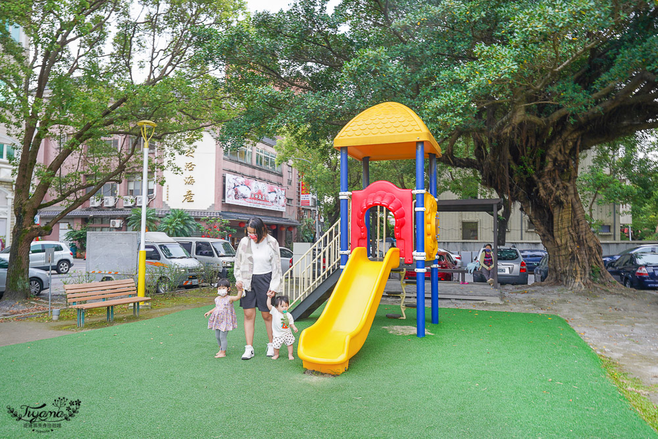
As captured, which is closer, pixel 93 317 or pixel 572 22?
pixel 572 22

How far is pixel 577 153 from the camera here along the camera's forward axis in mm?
13930

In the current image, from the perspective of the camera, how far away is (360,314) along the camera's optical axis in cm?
628

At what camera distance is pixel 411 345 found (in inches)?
271

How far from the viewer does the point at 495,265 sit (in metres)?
12.4

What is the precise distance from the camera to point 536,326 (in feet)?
28.2

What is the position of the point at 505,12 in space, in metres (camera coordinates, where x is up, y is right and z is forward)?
(4.34, 3.68, 9.38)

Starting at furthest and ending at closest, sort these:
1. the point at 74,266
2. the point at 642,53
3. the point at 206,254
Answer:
1. the point at 74,266
2. the point at 206,254
3. the point at 642,53

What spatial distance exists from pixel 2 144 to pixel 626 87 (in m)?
31.4

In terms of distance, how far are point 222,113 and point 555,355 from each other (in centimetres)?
1090

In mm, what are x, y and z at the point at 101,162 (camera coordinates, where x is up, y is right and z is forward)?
(1921, -7650, 15039)

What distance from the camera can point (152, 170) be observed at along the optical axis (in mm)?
15320

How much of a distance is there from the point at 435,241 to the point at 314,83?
292 inches

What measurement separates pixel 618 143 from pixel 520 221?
51.1ft

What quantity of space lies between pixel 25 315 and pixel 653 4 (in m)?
15.0

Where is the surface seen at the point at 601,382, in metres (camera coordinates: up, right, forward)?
(-1.83, 3.05, 5.02)

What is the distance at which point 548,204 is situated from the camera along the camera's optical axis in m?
13.9

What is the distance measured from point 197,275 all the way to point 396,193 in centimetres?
872

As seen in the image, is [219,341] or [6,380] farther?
[219,341]

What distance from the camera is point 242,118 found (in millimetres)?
13078

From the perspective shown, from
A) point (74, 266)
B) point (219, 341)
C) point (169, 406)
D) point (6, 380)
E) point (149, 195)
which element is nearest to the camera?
point (169, 406)

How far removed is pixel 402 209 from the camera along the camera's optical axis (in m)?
7.76

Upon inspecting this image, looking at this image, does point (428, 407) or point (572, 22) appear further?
point (572, 22)
